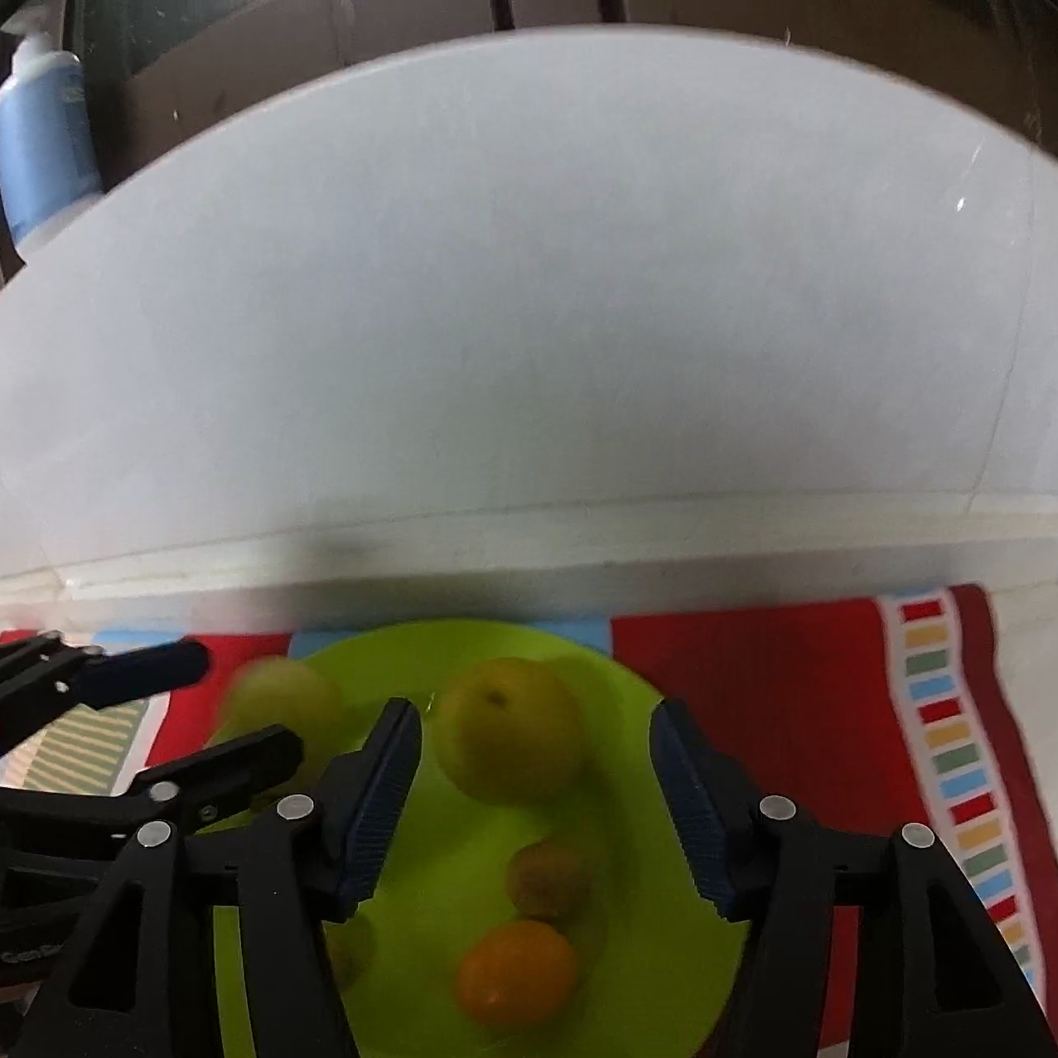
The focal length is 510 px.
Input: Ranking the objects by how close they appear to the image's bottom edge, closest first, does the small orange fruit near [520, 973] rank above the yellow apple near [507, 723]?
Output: yes
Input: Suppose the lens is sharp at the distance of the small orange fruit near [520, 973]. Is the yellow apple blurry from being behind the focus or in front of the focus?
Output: behind the focus
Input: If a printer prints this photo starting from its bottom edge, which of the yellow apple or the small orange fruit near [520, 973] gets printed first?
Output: the small orange fruit
